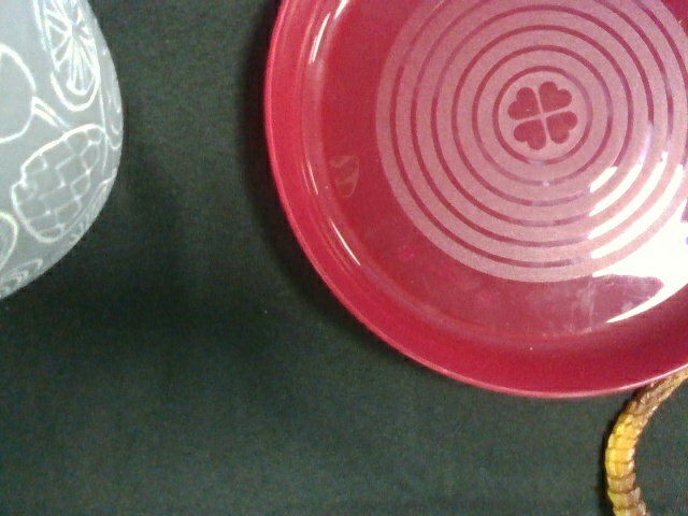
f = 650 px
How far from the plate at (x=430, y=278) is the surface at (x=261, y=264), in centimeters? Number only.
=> 5.9
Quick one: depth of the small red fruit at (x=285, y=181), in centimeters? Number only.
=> not in frame
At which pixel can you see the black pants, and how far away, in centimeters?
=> no black pants in view
